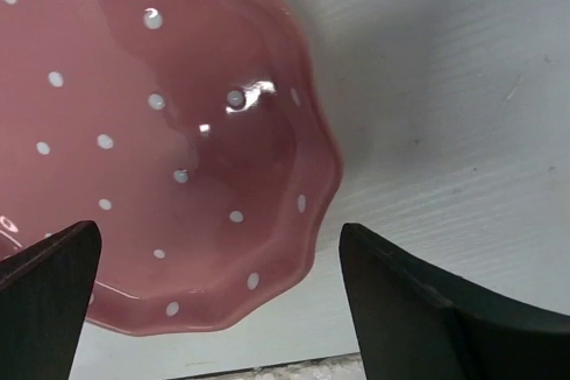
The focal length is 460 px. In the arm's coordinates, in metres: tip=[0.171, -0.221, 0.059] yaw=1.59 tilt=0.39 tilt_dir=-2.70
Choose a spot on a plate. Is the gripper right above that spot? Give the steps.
Plate: at (76, 63)
Going straight down, the gripper lands at: (238, 174)
Gap right in the picture ≈ -0.062 m
Gap up in the picture ≈ 0.041 m
Picture right, in the arm's axes = (cos(yaw), sin(yaw)) = (cos(1.59), sin(1.59)) = (-0.019, 1.000)
Picture up, in the arm's axes = (-sin(yaw), cos(yaw)) = (-1.000, -0.019)
Move = gap right × picture right + gap up × picture up = -0.062 × (-0.019, 1.000) + 0.041 × (-1.000, -0.019) = (-0.040, -0.063) m
New position = tip + move = (0.171, -0.221) + (-0.040, -0.063) = (0.131, -0.284) m
Distance to move = √((-0.040)² + (-0.063)²) = 0.075 m
Lined up (within 0.02 m)? 0.075 ≥ 0.02, so no
